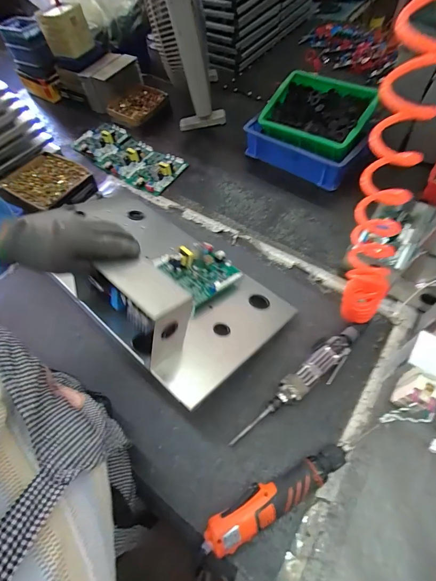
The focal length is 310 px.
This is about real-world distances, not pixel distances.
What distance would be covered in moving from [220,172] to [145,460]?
0.742 meters

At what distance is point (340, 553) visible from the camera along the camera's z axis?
0.432m

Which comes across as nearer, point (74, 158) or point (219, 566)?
point (219, 566)

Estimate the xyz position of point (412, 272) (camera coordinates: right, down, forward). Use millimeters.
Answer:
(356, -33, 566)

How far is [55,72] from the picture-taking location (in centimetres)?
124.2

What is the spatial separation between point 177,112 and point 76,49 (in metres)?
0.429

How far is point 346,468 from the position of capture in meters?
0.484

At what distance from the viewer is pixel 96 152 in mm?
1020

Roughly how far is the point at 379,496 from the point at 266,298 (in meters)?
0.360

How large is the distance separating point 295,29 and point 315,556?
1.620 m

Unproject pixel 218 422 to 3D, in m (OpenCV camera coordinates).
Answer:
(0.000, 0.230, 0.539)

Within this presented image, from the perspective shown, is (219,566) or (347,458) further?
(347,458)

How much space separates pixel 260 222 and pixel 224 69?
2.747 feet

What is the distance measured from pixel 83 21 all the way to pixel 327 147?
1.029 metres

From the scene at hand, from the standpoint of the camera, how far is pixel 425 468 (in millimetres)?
471

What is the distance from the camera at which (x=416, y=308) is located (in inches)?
24.22

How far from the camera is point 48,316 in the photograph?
0.644 metres

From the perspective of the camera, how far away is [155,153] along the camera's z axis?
0.970 m

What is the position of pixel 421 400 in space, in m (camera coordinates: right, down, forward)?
(0.294, 0.158, 0.447)

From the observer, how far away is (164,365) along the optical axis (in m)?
0.444

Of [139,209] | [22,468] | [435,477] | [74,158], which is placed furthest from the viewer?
[74,158]

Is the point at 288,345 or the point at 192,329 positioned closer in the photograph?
the point at 192,329

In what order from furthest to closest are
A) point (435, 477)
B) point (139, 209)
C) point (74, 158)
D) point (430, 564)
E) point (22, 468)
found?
point (74, 158) > point (139, 209) > point (435, 477) > point (430, 564) > point (22, 468)
